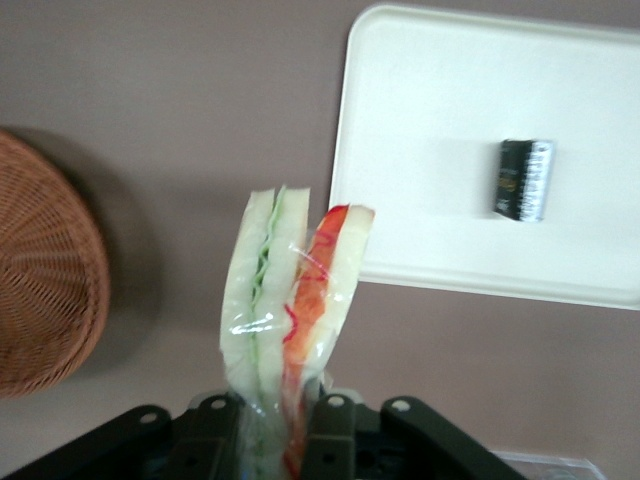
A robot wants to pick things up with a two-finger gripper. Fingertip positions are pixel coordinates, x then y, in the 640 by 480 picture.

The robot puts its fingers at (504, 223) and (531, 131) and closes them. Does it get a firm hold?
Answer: Yes

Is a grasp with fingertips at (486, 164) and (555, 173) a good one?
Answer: Yes

